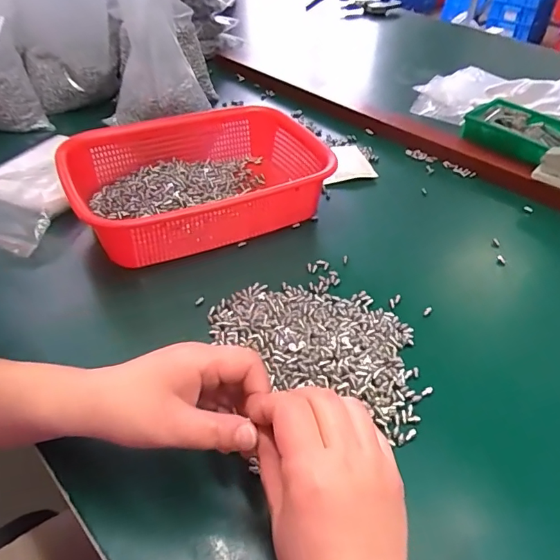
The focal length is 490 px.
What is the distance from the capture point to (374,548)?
0.235 m

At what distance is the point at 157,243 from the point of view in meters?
0.502

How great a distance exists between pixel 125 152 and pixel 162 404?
0.435m

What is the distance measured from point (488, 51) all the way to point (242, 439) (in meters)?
1.389

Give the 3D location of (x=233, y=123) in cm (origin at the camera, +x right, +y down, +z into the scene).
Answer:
(-6.5, -21.5, 66.7)

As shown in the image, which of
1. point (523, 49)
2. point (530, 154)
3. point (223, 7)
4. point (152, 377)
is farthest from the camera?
point (523, 49)

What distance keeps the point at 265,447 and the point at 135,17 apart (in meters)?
0.825

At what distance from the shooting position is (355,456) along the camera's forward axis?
0.830ft

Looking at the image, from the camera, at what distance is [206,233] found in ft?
1.699

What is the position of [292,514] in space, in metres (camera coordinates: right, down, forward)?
(0.006, 0.115, 0.240)

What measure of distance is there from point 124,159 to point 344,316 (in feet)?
1.219

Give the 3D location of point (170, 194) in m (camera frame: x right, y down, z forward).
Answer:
(-0.134, -0.105, 0.597)

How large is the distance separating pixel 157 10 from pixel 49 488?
0.757 meters

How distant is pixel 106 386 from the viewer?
0.304m

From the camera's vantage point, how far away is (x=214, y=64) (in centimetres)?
104.8

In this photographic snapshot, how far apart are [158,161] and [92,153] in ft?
0.266

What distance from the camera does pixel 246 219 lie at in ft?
1.730

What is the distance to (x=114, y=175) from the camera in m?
0.635

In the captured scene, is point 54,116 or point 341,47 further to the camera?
point 341,47

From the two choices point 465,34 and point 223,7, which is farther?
point 465,34

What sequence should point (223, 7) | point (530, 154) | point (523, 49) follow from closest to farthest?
1. point (530, 154)
2. point (223, 7)
3. point (523, 49)

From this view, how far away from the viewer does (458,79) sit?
89.5 centimetres

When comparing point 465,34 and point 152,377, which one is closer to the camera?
point 152,377
